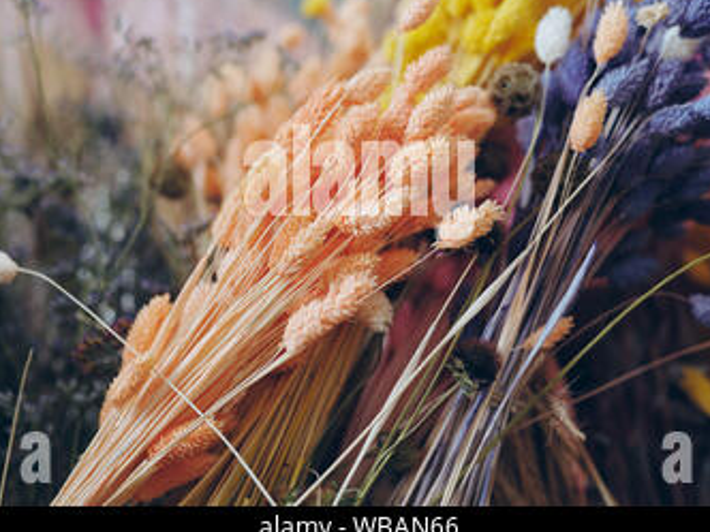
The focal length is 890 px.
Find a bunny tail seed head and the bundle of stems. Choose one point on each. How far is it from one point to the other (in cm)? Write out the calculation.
Bunny tail seed head: pixel (610, 33), depth ≈ 43.2 cm
Bundle of stems: pixel (287, 272), depth ≈ 42.1 cm
Gap across the image ≈ 19.3 cm
Depth gap = 43.2 - 42.1 = 1.1 cm
Total distance = √(gap across the image² + depth gap²) = √(19.3² + 1.1²) = 19.3 cm
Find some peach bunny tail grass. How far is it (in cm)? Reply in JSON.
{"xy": [467, 225], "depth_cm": 40.1}
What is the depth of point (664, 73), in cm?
44.9
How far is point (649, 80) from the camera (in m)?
0.450
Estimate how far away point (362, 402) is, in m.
0.472
